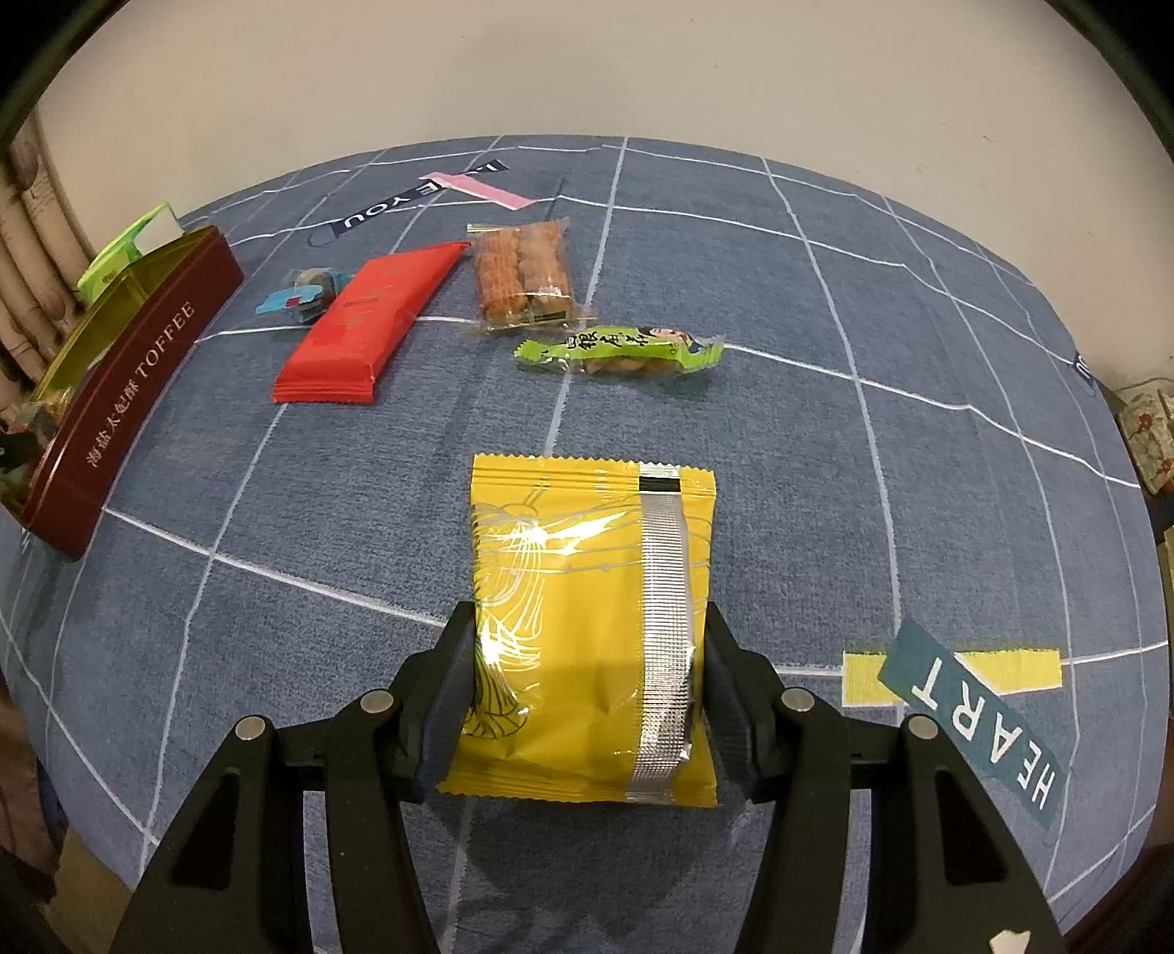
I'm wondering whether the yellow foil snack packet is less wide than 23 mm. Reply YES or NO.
NO.
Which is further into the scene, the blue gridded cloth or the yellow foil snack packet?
blue gridded cloth
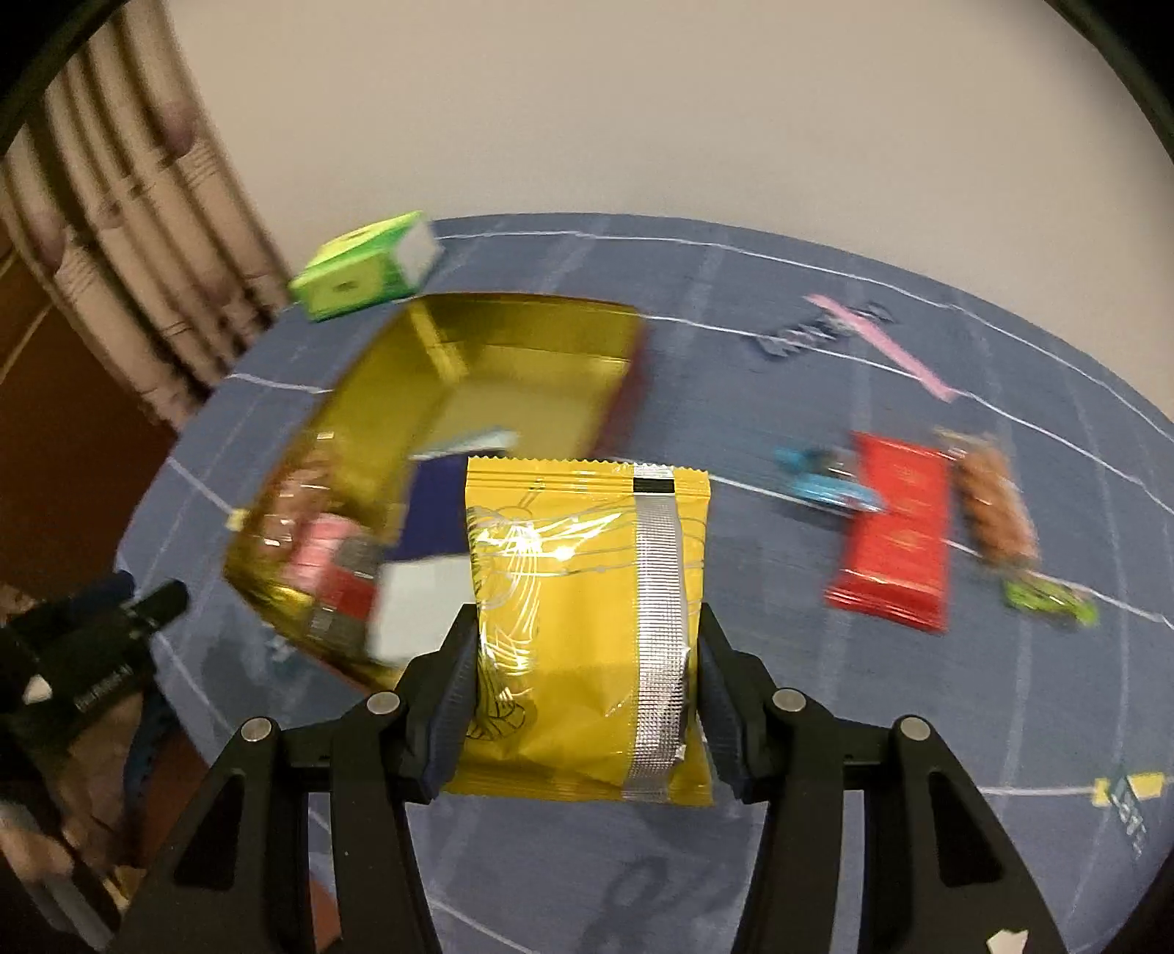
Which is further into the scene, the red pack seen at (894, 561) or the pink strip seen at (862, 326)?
pink strip
